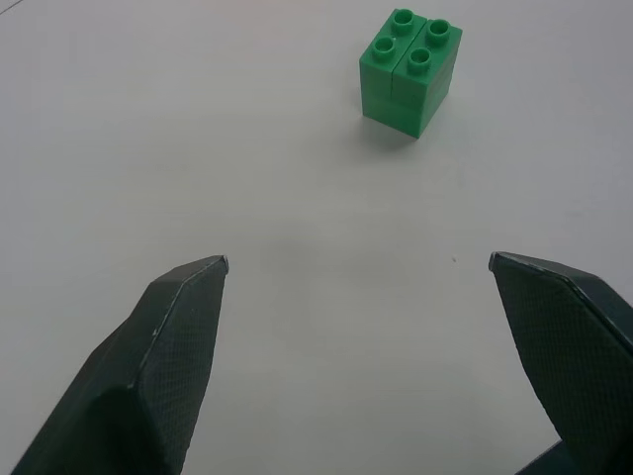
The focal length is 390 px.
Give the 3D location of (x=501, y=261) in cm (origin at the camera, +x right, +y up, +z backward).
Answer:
(4.5, -0.6, -9.5)

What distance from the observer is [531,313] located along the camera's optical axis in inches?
3.22

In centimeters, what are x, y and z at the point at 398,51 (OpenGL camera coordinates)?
(3.3, 7.6, -15.8)

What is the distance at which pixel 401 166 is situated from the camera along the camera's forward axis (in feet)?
0.567

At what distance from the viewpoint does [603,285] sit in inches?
2.75

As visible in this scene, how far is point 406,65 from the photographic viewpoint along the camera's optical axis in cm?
15.3

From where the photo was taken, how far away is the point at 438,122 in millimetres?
177

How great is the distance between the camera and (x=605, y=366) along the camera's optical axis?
6.2 cm

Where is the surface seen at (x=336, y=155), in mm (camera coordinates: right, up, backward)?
(9, 39, -182)

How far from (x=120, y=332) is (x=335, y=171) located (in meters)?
0.131

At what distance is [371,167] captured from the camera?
0.176 metres

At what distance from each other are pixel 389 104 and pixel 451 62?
0.098 ft

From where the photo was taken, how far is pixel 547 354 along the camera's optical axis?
7.6 centimetres

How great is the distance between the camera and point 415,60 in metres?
0.155

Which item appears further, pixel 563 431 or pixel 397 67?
pixel 397 67

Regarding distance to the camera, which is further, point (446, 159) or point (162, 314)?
point (446, 159)

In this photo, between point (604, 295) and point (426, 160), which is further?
point (426, 160)

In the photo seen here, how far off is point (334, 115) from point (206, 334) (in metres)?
0.140

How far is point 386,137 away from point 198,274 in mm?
128

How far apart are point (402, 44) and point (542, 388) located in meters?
0.137
